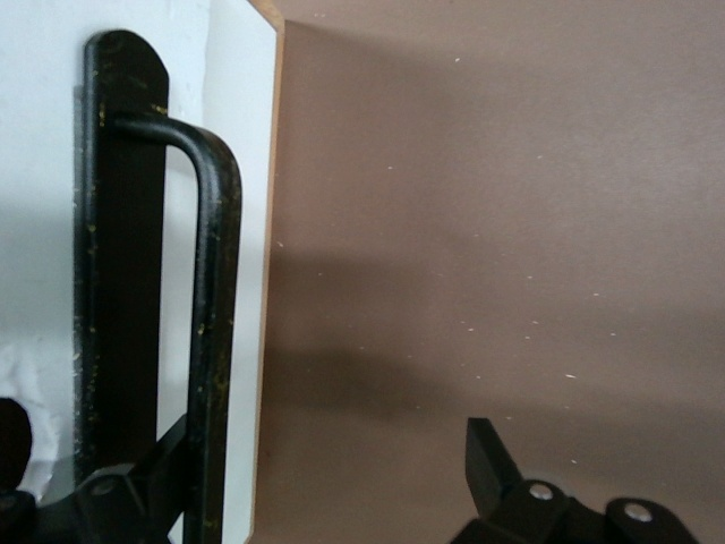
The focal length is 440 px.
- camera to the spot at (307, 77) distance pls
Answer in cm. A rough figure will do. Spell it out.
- Twenty-six centimetres
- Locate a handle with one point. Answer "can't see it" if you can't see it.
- (213, 329)
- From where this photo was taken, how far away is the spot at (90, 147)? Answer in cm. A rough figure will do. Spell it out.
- Twelve centimetres
